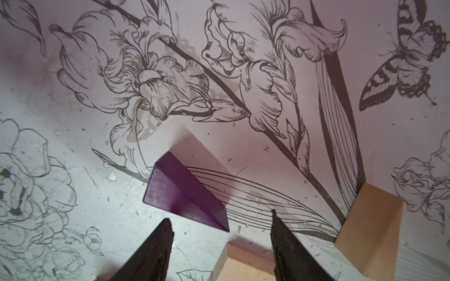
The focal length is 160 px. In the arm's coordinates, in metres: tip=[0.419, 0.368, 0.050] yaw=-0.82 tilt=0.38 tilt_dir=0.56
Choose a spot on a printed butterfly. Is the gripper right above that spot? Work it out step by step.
Printed butterfly: pixel (402, 74)
Spot straight below the gripper: (221, 212)
Error right in the picture ≈ 0.149 m
Error up in the picture ≈ 0.096 m
Picture right, in the arm's axes = (cos(yaw), sin(yaw)) = (cos(-0.82), sin(-0.82)) = (0.682, -0.731)
Picture up, in the arm's axes = (-sin(yaw), cos(yaw)) = (0.731, 0.682)
Move = error right × picture right + error up × picture up = 0.149 × (0.682, -0.731) + 0.096 × (0.731, 0.682) = (0.172, -0.043) m
Goal = tip + move = (0.419, 0.368) + (0.172, -0.043) = (0.591, 0.325) m
Length of the move = √(0.172² + (-0.043)²) = 0.177 m
Lined up (within 0.02 m)? 0.177 ≥ 0.02, so no
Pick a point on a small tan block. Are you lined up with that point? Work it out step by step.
Small tan block: pixel (366, 242)
Spot straight below the gripper: (221, 212)
Error right in the picture ≈ 0.114 m
Error up in the picture ≈ -0.027 m
Picture right, in the arm's axes = (cos(yaw), sin(yaw)) = (cos(-0.82), sin(-0.82)) = (0.682, -0.731)
Picture up, in the arm's axes = (-sin(yaw), cos(yaw)) = (0.731, 0.682)
Move = error right × picture right + error up × picture up = 0.114 × (0.682, -0.731) + (-0.027) × (0.731, 0.682) = (0.058, -0.102) m
Goal = tip + move = (0.419, 0.368) + (0.058, -0.102) = (0.477, 0.266) m
Length of the move = √(0.058² + (-0.102)²) = 0.117 m
Lined up (within 0.02 m)? 0.117 ≥ 0.02, so no
